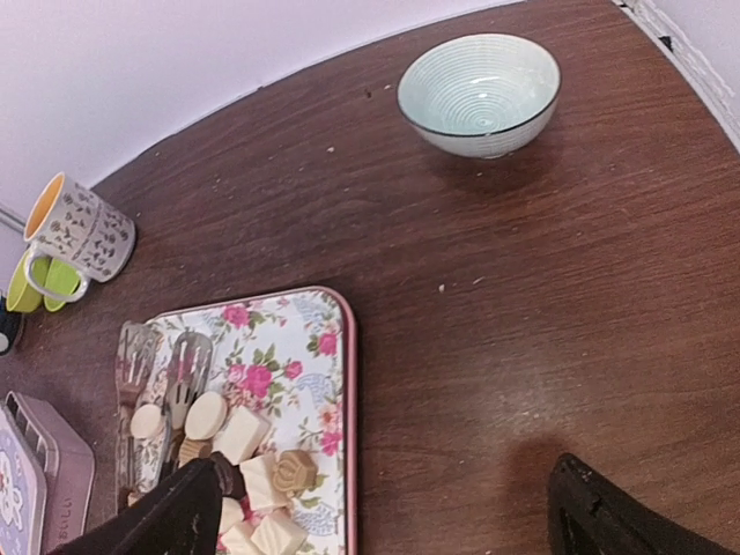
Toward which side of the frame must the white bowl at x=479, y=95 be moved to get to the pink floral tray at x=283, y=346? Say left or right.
left
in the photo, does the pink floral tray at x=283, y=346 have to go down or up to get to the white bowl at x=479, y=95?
up
